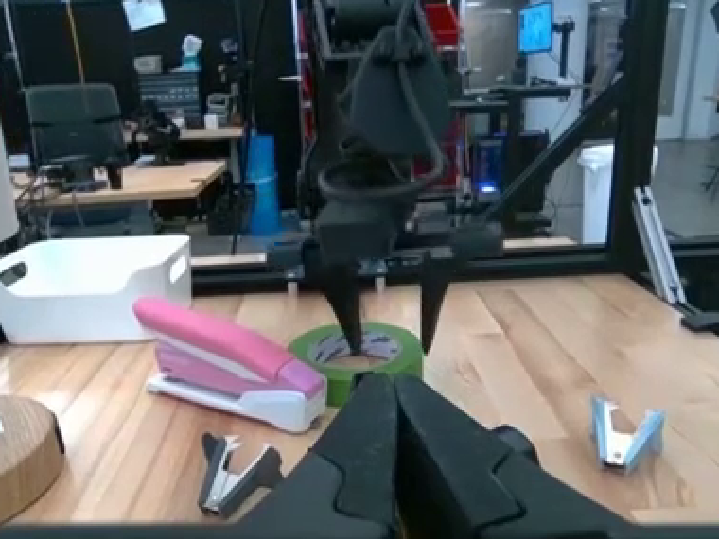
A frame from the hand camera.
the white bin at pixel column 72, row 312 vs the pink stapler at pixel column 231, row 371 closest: the pink stapler
